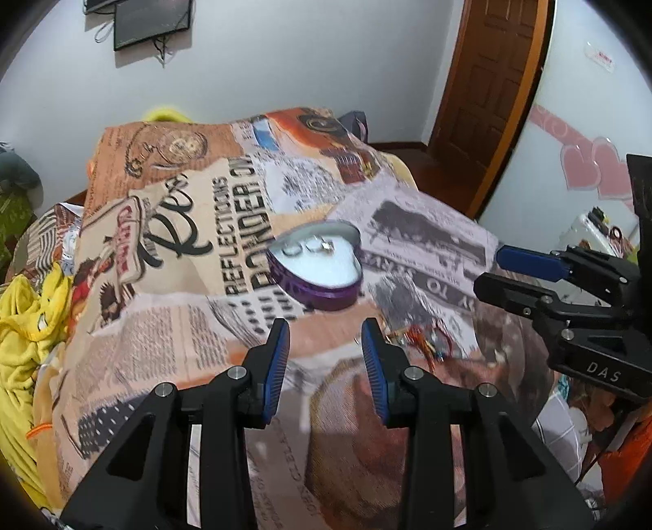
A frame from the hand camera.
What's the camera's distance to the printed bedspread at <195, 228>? Roughly 29.0 cm
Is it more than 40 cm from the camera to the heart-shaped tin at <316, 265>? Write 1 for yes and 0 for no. 0
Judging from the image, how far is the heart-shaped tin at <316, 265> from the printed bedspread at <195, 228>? Roughly 17.1 cm
